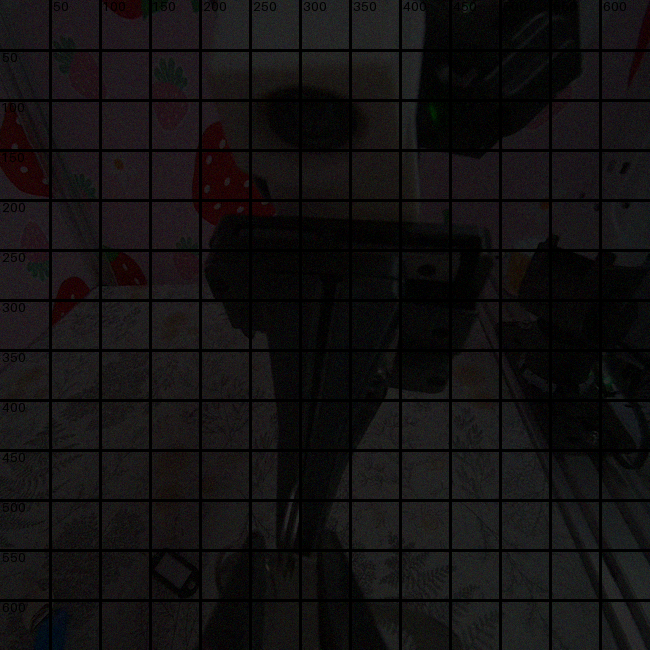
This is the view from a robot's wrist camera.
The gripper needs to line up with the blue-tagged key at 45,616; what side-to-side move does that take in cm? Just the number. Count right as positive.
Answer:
-19.4
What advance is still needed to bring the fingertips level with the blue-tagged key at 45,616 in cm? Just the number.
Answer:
10.6
